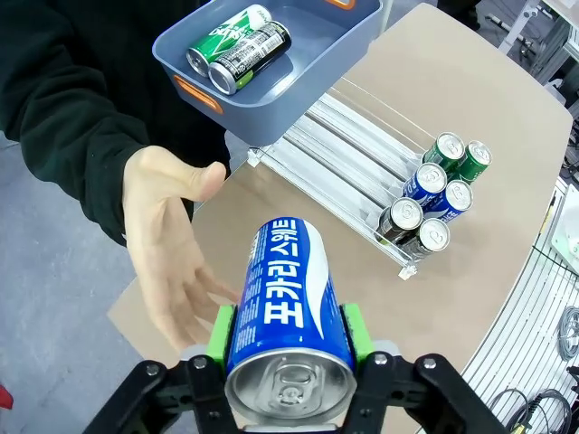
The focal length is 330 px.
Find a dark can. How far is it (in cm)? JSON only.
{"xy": [242, 62], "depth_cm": 38.6}
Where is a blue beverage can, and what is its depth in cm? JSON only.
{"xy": [290, 362], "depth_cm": 10.4}
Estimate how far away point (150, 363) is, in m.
0.097
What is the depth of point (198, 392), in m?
0.087
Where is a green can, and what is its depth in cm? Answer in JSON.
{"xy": [477, 158], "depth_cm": 47.8}
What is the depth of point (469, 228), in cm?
59.9
